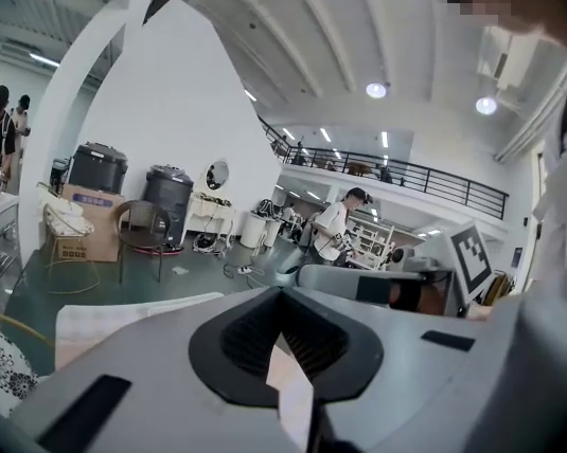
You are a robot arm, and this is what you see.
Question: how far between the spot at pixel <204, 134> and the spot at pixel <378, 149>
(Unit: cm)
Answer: 785 cm

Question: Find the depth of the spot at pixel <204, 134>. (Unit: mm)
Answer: 2182 mm

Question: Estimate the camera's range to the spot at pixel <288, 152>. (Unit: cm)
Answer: 668 cm

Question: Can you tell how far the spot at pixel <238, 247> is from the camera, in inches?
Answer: 131 in

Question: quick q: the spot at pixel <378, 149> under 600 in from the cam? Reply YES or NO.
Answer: YES

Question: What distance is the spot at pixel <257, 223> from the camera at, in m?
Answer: 3.48 m

